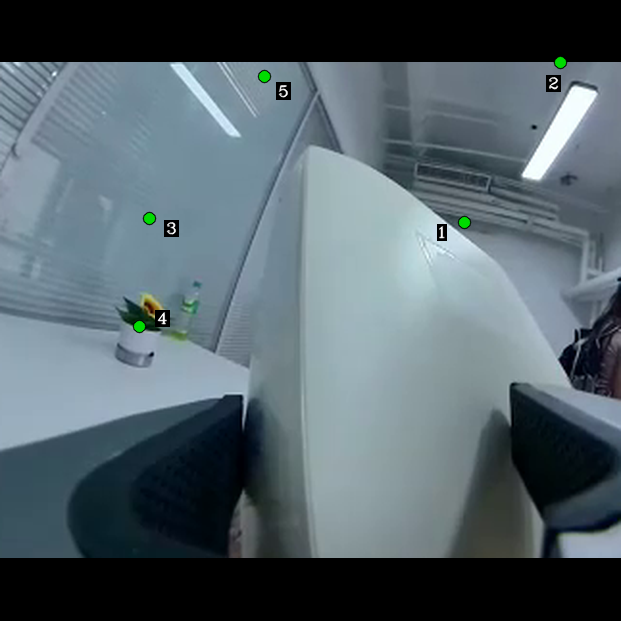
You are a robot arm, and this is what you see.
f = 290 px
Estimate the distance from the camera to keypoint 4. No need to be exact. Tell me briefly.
The camera is separated from keypoint 4 by 75 cm.

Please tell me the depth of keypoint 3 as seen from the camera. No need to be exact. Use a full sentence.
In this image, the depth of keypoint 3 is roughly 95 cm.

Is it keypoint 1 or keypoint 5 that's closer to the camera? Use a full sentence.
In the comparison between keypoint 1 and keypoint 5, the closer to the camera is keypoint 5.

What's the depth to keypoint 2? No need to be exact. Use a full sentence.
The distance between the camera and keypoint 2 comes out to 120 cm.

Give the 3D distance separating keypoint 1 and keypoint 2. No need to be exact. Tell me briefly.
Straight-line distance, keypoint 1 to keypoint 2: 227 cm.

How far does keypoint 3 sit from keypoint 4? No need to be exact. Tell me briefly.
The distance from keypoint 4 to keypoint 3 is 42 cm.

